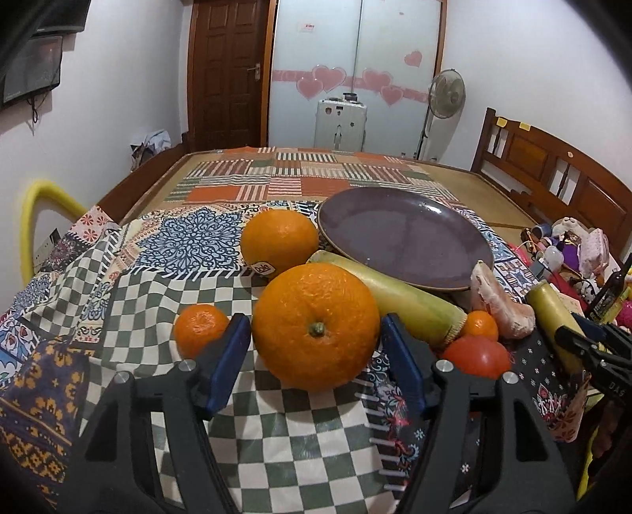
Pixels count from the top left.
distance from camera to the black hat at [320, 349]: No black hat in view.
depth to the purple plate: 25 cm.
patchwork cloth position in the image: [316, 174]
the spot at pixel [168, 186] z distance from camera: 78 cm.
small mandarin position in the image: [200, 328]
